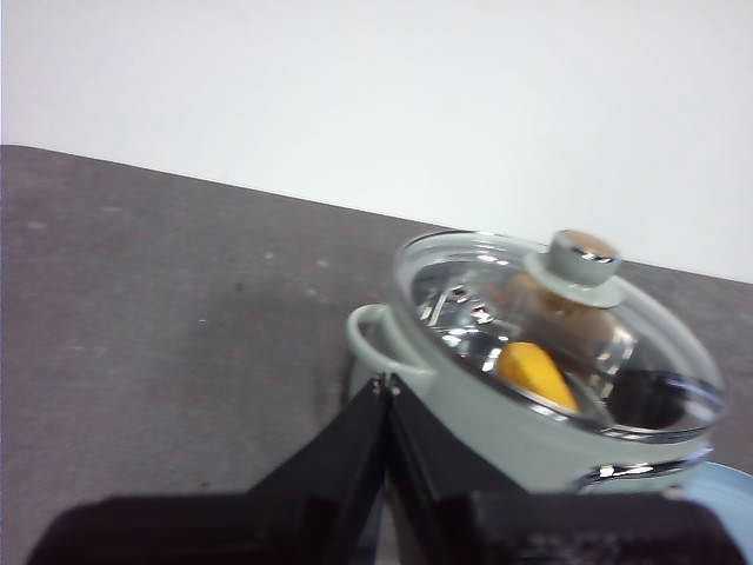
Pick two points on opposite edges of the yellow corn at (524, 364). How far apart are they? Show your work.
Physical span ~ 5.7 cm
Edges: (501, 354), (568, 385)
Span in pixels = sqrt((568 - 501)**2 + (385 - 354)**2) = 74 px
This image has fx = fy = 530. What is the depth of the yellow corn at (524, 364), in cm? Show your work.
Distance from the camera = focal length * physical span / span in pixels = 530 * 5.7 / 74 = 40.8 cm
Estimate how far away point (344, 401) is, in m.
0.45
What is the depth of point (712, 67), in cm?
80.0
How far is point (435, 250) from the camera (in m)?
0.43
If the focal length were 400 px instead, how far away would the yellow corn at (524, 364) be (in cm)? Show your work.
Distance from the camera = focal length * physical span / span in pixels = 400 * 5.7 / 74 = 30.8 cm
